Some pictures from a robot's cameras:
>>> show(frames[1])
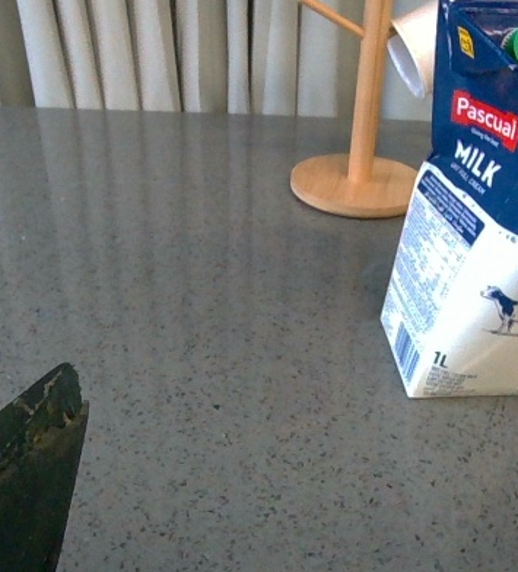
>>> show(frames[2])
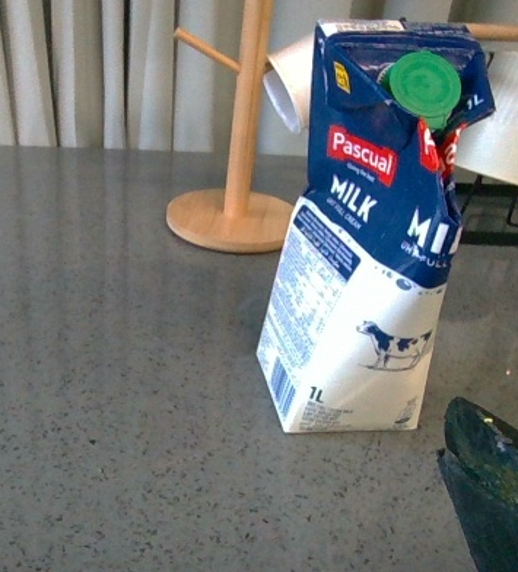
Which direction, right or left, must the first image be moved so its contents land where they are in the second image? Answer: left
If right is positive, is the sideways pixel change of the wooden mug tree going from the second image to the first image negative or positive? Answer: positive
